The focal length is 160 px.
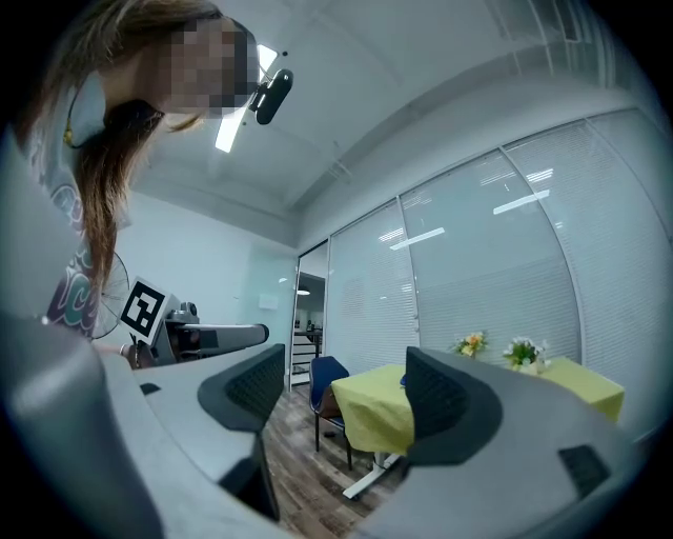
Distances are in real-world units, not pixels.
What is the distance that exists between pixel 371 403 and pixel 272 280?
7.124ft

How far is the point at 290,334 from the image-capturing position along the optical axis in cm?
229.1

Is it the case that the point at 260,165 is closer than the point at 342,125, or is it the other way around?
the point at 342,125

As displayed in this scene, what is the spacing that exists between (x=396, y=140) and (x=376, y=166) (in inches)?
18.33

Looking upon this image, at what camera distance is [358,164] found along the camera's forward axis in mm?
2138

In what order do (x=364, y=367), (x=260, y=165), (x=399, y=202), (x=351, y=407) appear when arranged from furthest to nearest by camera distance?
(x=260, y=165)
(x=399, y=202)
(x=364, y=367)
(x=351, y=407)

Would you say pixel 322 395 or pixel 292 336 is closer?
pixel 322 395

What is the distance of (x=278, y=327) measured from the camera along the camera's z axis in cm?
218.8

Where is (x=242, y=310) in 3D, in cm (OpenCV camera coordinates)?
(-132.1, 53.9, 191.3)

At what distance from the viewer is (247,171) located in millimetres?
2069

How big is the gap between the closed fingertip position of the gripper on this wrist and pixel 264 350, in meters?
0.047

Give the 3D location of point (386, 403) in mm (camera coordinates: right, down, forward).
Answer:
(178, 515, 492)

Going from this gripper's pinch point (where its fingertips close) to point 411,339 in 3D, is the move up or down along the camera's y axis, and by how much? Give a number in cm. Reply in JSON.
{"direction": "down", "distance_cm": 46.0}

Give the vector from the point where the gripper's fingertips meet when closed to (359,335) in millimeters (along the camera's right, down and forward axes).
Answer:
(184, 558, 1313)

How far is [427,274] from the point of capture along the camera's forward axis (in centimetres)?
110.6

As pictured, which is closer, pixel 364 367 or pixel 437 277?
pixel 437 277

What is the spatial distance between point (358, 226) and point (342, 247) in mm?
320

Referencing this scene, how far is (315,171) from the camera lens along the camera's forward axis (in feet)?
7.232

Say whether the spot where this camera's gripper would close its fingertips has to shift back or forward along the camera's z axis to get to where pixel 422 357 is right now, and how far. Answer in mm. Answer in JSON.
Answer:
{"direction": "back", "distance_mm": 37}

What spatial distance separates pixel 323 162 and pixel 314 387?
271.6 centimetres

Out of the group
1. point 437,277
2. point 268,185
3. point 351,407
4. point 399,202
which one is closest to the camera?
point 351,407

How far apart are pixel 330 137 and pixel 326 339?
8.364 ft

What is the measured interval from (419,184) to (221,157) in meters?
2.687

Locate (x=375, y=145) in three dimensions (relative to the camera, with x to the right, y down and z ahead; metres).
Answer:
(0.515, -1.794, 1.918)

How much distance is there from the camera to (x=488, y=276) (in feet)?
2.588

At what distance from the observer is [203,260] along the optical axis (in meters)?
1.704

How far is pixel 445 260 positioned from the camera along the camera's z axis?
3.368 ft
